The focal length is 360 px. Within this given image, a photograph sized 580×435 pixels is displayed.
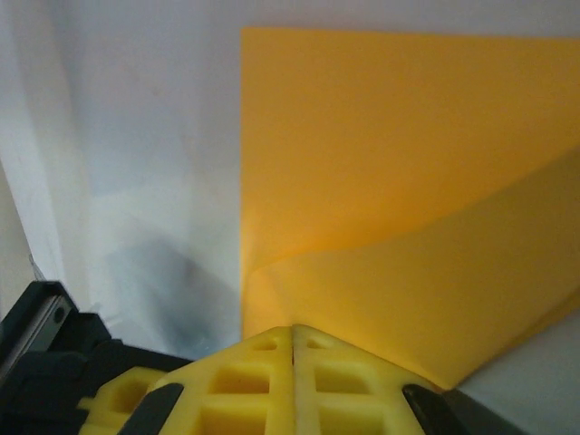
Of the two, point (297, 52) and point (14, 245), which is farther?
point (14, 245)

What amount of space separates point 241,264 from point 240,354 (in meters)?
0.038

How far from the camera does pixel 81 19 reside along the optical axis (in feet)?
0.490

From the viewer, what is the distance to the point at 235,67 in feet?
0.281

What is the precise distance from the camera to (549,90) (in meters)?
0.044

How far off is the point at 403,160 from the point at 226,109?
0.170 ft

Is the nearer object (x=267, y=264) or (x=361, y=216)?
(x=361, y=216)

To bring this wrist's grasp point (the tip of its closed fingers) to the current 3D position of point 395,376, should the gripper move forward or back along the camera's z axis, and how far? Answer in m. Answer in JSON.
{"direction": "back", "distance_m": 0.028}

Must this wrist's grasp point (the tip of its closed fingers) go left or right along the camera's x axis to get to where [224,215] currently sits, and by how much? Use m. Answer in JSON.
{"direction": "left", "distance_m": 0.021}

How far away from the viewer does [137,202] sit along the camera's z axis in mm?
161

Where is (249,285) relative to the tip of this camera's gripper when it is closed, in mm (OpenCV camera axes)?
(-13, -13, 13)

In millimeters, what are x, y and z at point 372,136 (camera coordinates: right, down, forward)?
(15, -15, 64)

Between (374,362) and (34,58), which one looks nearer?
(374,362)

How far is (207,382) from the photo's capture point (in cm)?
6.4

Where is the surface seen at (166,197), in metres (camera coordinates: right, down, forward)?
(-0.047, -0.008, 0.136)

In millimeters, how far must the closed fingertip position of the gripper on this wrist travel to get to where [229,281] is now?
34

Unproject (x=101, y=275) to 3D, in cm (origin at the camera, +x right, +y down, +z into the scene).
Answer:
(-13.5, 4.2, 25.7)

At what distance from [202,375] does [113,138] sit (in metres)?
0.131

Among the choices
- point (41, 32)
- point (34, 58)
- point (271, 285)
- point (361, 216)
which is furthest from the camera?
point (34, 58)

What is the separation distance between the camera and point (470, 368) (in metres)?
0.061

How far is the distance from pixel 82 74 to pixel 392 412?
0.189 m

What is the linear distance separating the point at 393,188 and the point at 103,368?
0.357 ft

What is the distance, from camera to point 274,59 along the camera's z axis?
0.248 feet

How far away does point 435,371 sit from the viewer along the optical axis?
6.6 centimetres

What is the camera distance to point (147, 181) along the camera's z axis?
0.477 ft

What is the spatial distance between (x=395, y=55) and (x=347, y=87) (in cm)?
1.1

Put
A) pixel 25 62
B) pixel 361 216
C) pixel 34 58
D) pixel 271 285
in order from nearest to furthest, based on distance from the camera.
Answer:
pixel 361 216
pixel 271 285
pixel 34 58
pixel 25 62
